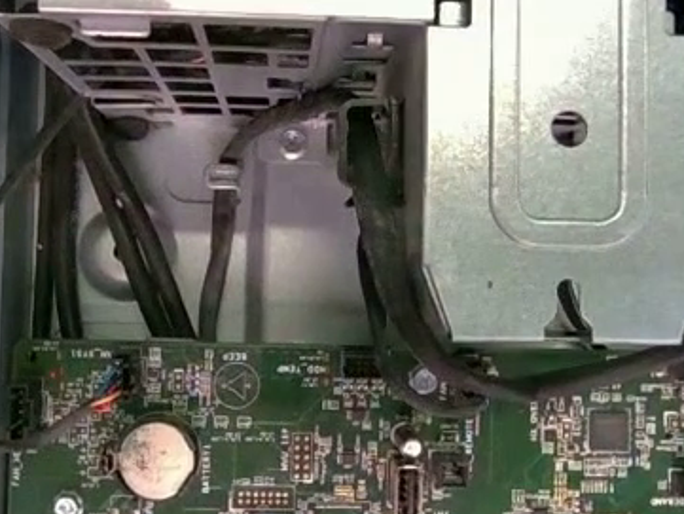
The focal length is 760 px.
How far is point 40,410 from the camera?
0.198 meters

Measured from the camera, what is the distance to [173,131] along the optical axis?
0.218 meters

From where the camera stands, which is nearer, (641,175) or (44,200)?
(641,175)

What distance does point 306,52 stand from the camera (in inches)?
5.74

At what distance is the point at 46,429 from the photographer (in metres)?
0.184

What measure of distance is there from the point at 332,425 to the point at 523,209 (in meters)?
0.101

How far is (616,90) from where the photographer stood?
12.7 centimetres

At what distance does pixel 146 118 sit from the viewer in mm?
211

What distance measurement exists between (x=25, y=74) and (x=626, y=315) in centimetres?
16.1

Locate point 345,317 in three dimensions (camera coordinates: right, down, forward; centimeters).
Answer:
(0.1, 1.7, 21.8)

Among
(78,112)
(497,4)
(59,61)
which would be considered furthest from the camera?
(78,112)

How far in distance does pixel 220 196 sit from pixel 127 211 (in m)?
0.027

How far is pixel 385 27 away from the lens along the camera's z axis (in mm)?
130

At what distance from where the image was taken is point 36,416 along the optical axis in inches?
7.78

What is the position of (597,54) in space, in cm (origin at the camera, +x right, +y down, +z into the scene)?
(4.3, -3.4, 12.7)

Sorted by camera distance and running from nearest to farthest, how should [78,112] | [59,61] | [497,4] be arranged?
[497,4], [59,61], [78,112]

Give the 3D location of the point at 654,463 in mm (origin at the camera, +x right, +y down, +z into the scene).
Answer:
(86, 57, 212)

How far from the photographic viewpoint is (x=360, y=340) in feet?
0.714

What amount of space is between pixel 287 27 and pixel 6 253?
111 mm

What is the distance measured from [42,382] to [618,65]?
0.159 m

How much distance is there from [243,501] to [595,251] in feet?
0.399

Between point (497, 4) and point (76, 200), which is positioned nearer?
point (497, 4)

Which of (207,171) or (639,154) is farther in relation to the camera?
(207,171)
